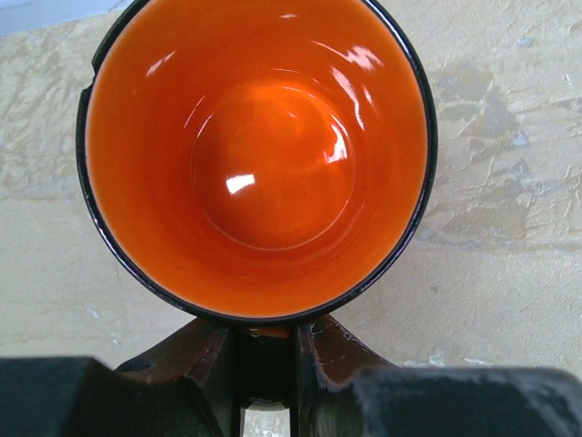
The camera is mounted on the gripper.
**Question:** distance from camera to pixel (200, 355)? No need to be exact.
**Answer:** 77 mm

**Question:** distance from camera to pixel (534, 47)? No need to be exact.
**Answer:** 203 mm

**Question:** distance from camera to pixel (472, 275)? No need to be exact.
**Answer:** 190 mm

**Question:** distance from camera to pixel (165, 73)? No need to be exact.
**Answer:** 112 mm

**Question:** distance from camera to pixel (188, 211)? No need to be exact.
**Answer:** 131 mm

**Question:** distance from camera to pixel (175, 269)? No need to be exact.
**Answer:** 104 mm

